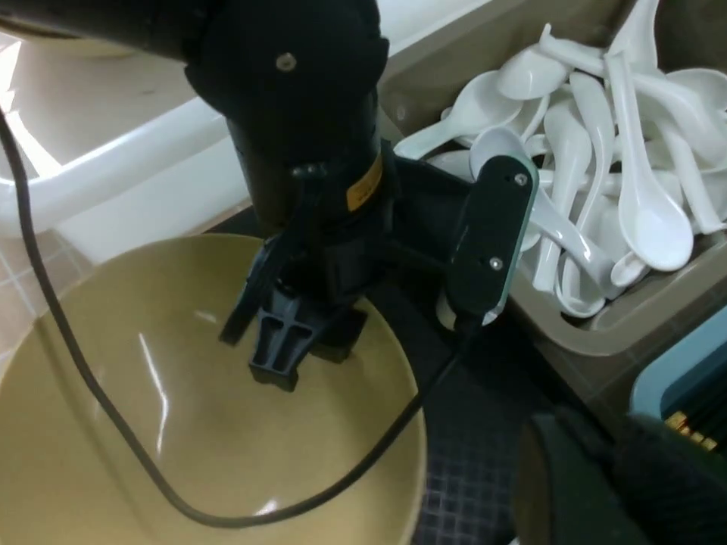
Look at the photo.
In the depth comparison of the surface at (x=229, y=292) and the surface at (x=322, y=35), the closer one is the surface at (x=322, y=35).
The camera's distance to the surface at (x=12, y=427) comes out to 354 mm.
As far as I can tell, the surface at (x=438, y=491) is 421 mm from the camera.
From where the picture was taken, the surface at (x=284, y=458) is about 409 mm away.
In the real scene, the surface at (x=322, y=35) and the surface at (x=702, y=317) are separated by 305 mm, point to point.
